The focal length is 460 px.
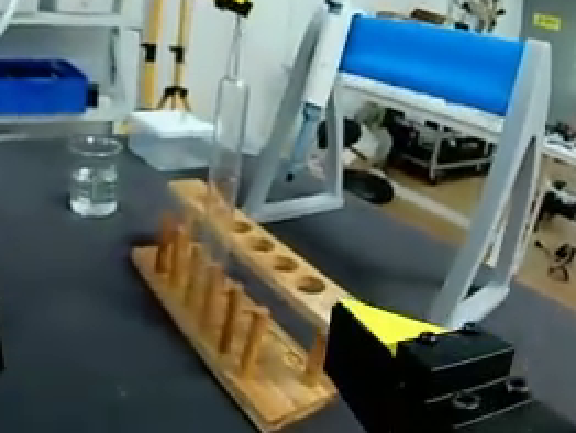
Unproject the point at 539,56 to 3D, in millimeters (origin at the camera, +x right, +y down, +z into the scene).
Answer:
(222, -120, 336)

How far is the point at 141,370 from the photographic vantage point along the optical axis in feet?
1.05

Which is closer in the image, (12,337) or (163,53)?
(12,337)

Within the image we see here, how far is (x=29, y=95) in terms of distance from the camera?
156.7 centimetres

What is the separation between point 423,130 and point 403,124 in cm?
17.3

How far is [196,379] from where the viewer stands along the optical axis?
0.33m

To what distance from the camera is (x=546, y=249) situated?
2617 millimetres

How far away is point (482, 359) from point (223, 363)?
10.84 inches

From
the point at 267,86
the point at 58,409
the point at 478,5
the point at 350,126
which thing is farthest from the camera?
the point at 478,5

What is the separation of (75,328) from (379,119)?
342.6 centimetres

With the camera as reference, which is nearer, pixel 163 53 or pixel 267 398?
pixel 267 398

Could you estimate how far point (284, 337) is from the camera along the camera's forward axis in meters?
0.37

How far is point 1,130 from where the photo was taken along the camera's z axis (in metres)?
1.87

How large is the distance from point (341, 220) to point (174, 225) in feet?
0.97

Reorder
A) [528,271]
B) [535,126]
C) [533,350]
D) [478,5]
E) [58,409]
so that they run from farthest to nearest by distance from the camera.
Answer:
[478,5] > [528,271] > [533,350] > [535,126] > [58,409]

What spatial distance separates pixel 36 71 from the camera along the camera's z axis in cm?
190.7

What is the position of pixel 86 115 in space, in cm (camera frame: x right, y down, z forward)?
(-85.3, -42.6, 181.1)

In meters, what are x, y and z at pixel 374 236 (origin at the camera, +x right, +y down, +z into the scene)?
(0.115, 0.028, 0.605)

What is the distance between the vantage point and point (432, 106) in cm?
201.1

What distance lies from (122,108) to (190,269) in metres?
1.81

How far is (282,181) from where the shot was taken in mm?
742

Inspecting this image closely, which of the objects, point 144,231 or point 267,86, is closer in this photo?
point 144,231

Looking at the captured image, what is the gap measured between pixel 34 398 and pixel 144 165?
0.49 meters
